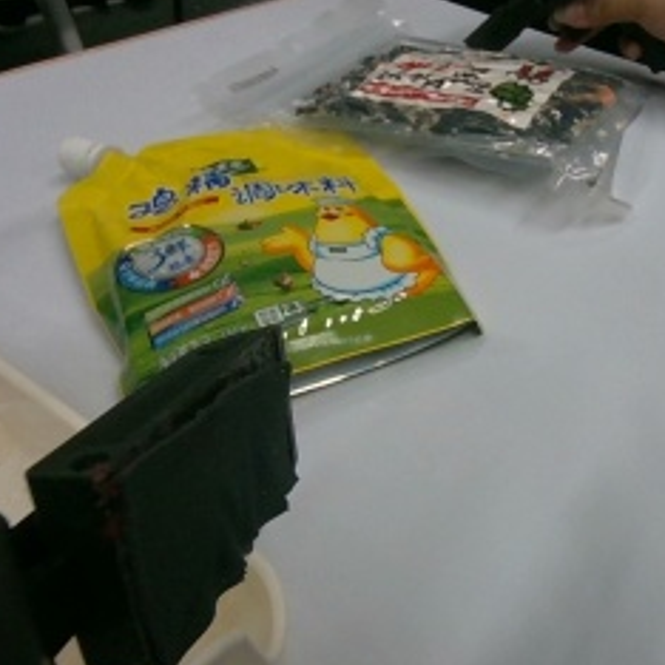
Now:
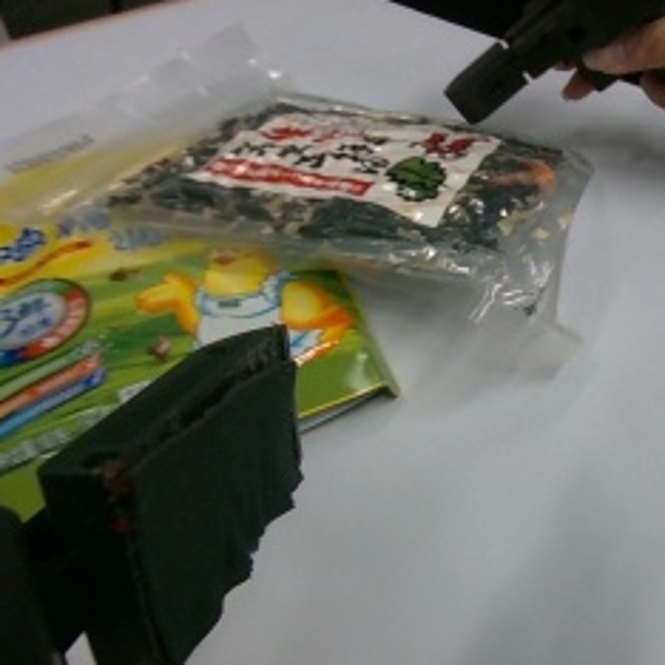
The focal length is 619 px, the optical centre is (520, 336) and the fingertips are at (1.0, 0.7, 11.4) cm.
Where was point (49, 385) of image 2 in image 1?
[197, 306]
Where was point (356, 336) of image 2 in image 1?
[445, 281]
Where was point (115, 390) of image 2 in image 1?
[250, 312]
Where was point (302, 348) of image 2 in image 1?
[401, 287]
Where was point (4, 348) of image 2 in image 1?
[157, 278]
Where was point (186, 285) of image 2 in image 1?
[301, 234]
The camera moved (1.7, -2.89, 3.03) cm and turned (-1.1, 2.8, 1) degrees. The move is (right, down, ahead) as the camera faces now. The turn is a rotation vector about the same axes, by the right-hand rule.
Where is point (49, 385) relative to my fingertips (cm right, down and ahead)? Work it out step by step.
Same point in image 1: (197, 306)
Lens distortion: small
Corrected for the turn = (197, 306) rotated by (1.1, -2.8, -1) degrees = (157, 299)
Shift in x = 157 - 49 = 108 px
Pixels from centre = 157 - 520 = -363 px
Depth = (focal length * move right - pixels from centre * move ahead) / shift = (619 * 1.7 - (-363) * 3.03) / 108 = (1052.3 - (-1099.89)) / 108 = 2152.19 / 108 = 19.9 cm
Right of the camera: about -15.3 cm
Down from the camera: about 1.6 cm
From the fingertips = (right, down, depth) - fingertips = (-15.3, 1.6, 19.9) - (1.0, 0.7, 11.4) = (-16.3, 0.9, 8.5) cm
Between the fingers? no
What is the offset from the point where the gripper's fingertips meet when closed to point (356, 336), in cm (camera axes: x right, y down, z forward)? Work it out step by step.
Same point in image 1: (445, 281)
Lens distortion: small
Corrected for the turn = (445, 281) rotated by (1.1, -2.8, -1) degrees = (413, 270)
Shift in y = 270 - 336 = -66 px
Pixels from centre = 270 - 336 = -66 px
Depth = (focal length * move down - pixels from centre * move ahead) / shift = (619 * (-2.89) - (-66) * 3.03) / (-66) = (-1788.91 - (-199.98)) / (-66) = -1588.93 / (-66) = 24.1 cm
Right of the camera = (x - centre x) * depth / focal length = (356 - 520) * 24.1 / 619 = -6.4 cm
Down from the camera = (y - centre y) * depth / focal length = (336 - 336) * 24.1 / 619 = 0.0 cm
From the fingertips = (right, down, depth) - fingertips = (-6.4, 0.0, 24.1) - (1.0, 0.7, 11.4) = (-7.4, -0.7, 12.7) cm
Between the fingers? no
